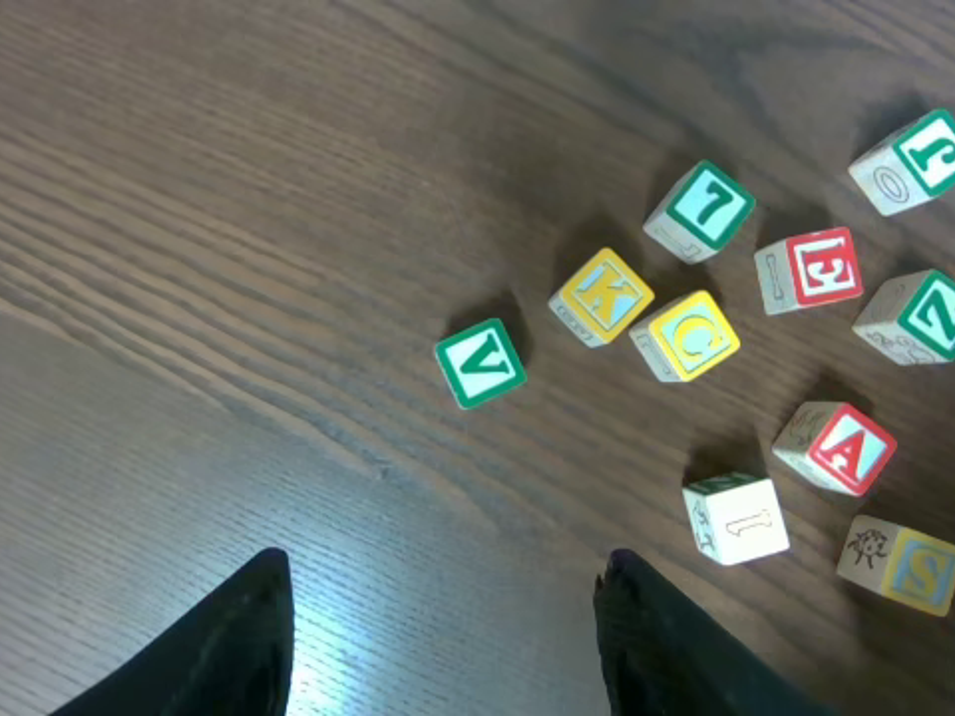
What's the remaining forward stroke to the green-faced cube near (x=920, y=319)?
18.1 cm

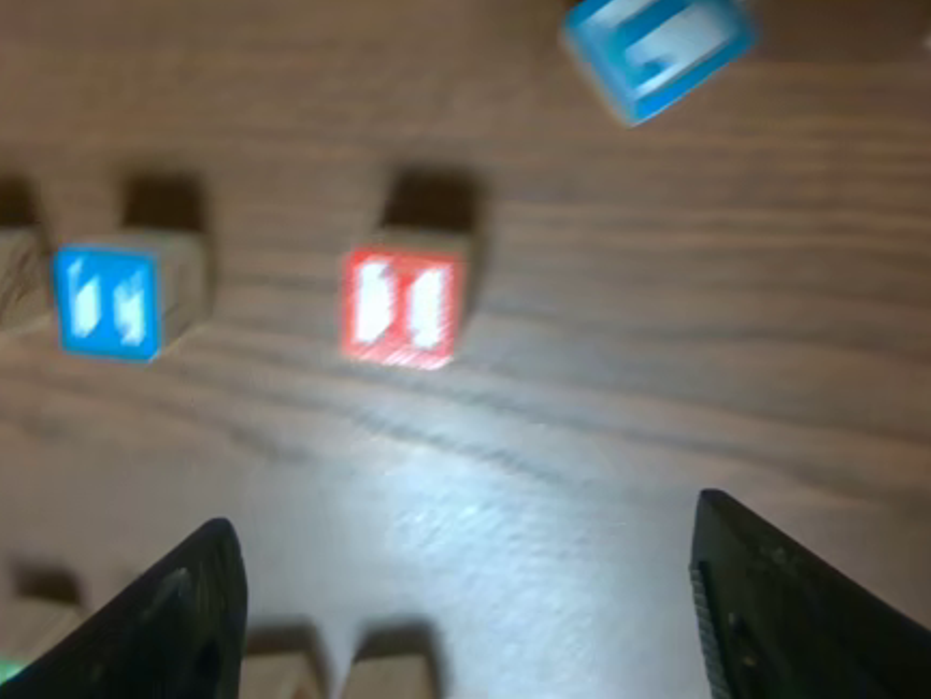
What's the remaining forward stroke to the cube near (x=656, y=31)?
9.3 cm

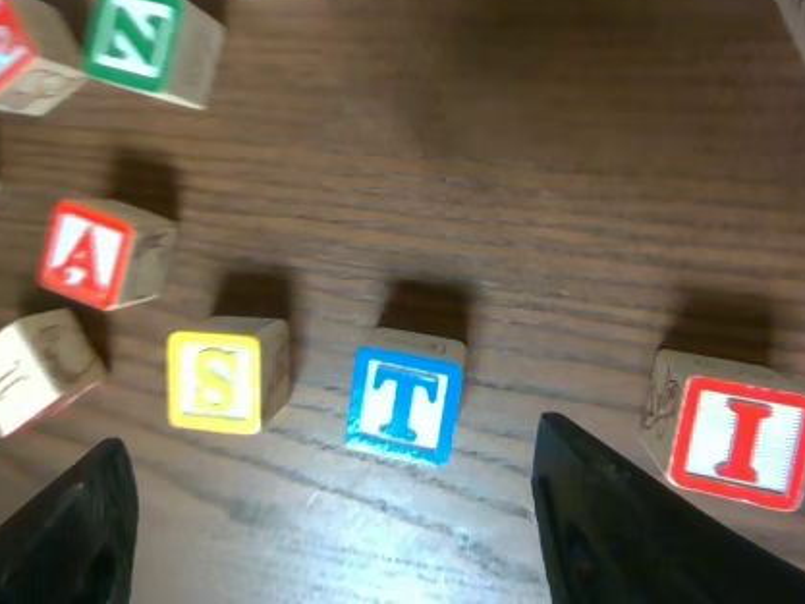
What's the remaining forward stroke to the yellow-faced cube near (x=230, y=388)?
8.2 cm

